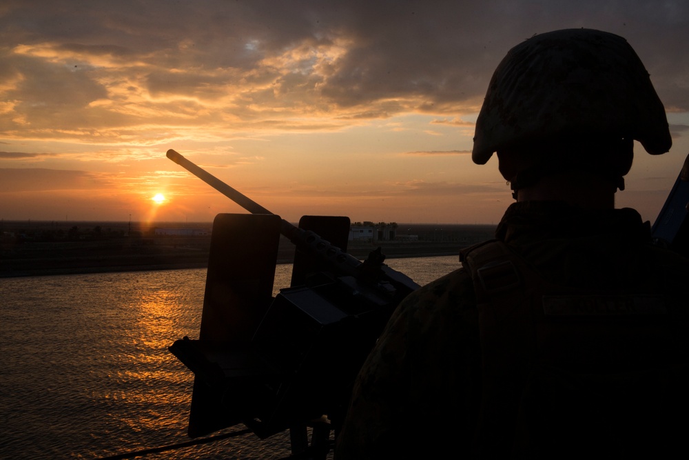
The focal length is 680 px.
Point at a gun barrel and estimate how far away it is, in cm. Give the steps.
Position in the image: (304, 236)
Edge pixels: (168, 157), (410, 292)
Apparent span = √((410 - 168)² + (292 - 157)²) = 277 px
Real span ≈ 85.4 cm
Distance = focal length × real span / apparent span = 680 × 85.4 / 277 = 209.6 cm
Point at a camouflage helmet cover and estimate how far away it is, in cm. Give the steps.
Position in the image: (570, 94)
Edge pixels: (484, 99), (654, 90)
Apparent span = √((654 - 484)² + (99 - 90)²) = 170 px
Real span ≈ 25.3 cm
Distance = focal length × real span / apparent span = 680 × 25.3 / 170 = 101.2 cm
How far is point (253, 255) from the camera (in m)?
1.76
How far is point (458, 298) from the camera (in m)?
0.92
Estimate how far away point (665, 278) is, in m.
0.92
